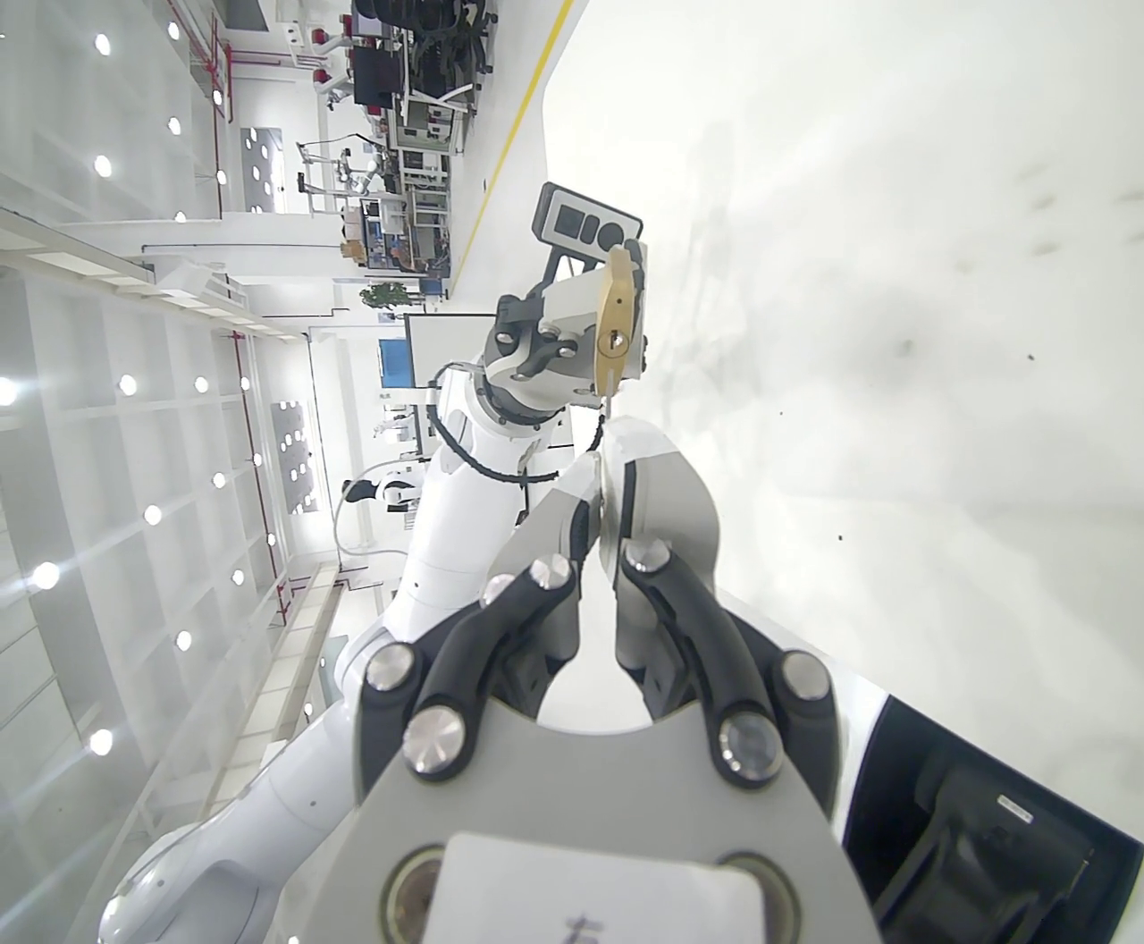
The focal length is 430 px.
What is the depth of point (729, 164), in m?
0.285
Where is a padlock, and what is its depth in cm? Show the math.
Location: (615, 309)
Edge pixels: (609, 398), (621, 246)
Apparent size = sqrt((621 - 609)^2 + (398 - 246)^2) = 152 px
True size ≈ 5.7 cm
Depth = focal length * true size / apparent size = 430 * 5.7 / 152 = 16.1 cm
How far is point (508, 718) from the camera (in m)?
0.065
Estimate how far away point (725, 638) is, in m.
0.072
